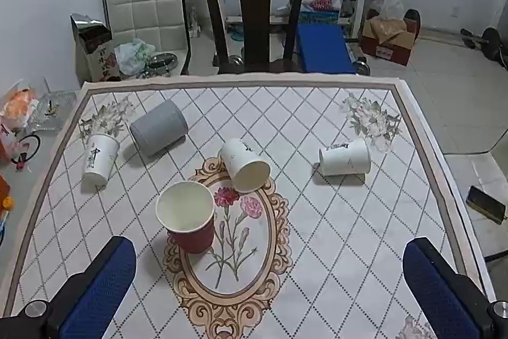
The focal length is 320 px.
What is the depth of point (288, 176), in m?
0.63
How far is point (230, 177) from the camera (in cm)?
58.6
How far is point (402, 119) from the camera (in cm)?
75.1
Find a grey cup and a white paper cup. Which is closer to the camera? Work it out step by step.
Grey cup: pixel (158, 127), depth ≈ 62.5 cm
White paper cup: pixel (245, 165), depth ≈ 56.1 cm
Comparison: 56.1 < 62.5
Closer: white paper cup
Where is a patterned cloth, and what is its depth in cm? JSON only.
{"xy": [323, 263], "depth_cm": 51.1}
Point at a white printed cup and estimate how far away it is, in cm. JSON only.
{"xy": [100, 159], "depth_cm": 58.7}
